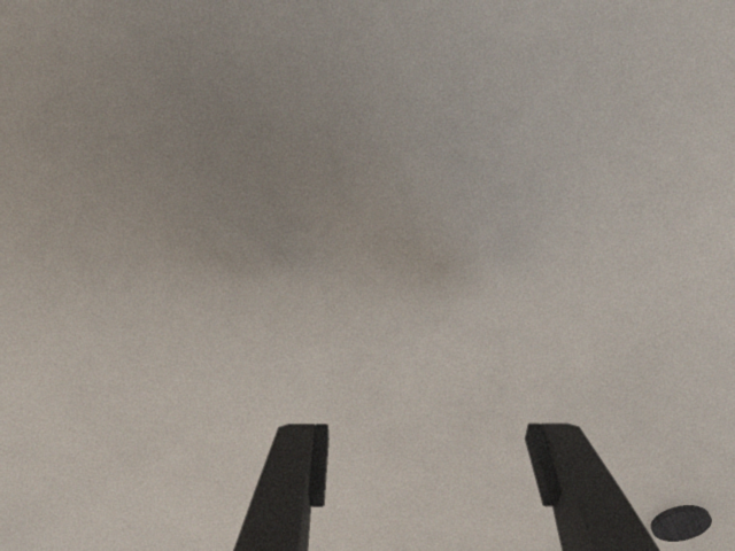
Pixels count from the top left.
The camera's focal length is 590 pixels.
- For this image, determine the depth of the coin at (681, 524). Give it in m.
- 0.184 m.
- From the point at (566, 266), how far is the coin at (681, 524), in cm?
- 11.3 cm.
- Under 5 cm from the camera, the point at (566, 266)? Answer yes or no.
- No.
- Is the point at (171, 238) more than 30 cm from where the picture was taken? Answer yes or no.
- No.
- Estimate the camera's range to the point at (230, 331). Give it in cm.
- 13.7 cm.
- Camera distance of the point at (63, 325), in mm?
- 135 mm.
